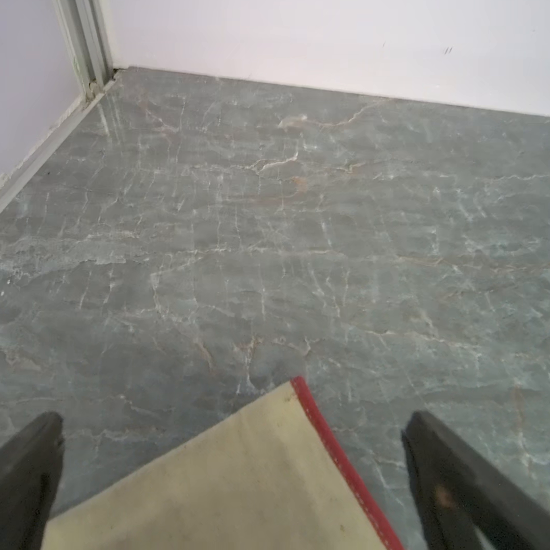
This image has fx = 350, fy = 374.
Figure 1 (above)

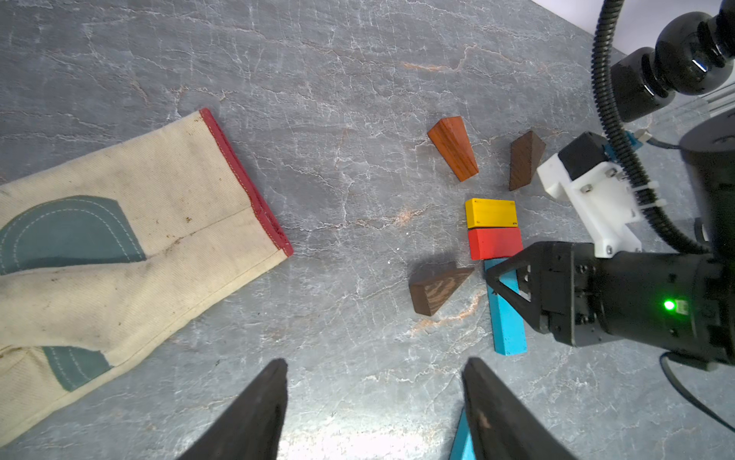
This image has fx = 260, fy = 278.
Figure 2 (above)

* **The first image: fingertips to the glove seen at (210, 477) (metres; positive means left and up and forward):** [+0.01, -0.07, +0.03]
